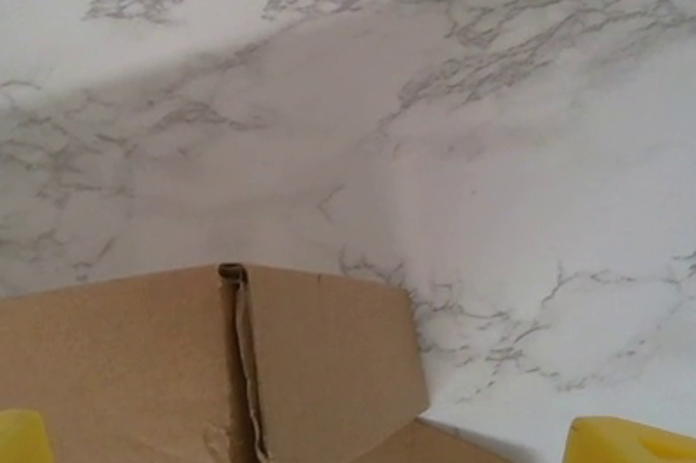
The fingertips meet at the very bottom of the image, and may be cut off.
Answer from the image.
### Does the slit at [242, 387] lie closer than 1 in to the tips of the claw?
nope

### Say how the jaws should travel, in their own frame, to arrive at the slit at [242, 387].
left: 0.5 in, down: 1.1 in, forward: 1.7 in

